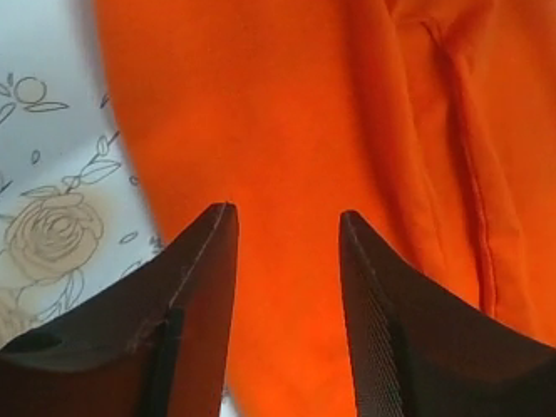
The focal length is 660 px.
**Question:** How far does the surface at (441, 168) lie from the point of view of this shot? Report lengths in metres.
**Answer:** roughly 0.252 metres

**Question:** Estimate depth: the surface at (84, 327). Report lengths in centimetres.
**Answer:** roughly 8.2 centimetres

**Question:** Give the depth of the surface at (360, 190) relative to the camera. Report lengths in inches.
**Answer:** roughly 9.0 inches

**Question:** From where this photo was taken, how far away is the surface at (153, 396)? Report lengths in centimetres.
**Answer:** roughly 6.5 centimetres

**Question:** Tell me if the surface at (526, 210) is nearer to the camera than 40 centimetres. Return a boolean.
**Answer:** true

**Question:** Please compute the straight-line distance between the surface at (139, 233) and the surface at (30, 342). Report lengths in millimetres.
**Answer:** roughly 131 millimetres

